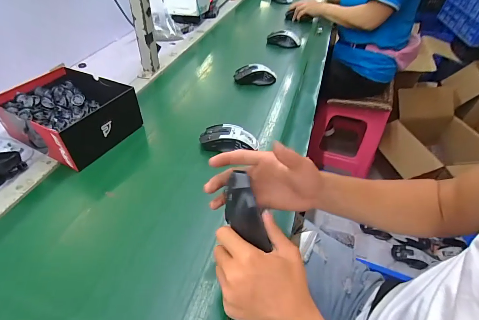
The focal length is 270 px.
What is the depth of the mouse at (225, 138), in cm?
54.5
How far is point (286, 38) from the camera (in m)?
0.91
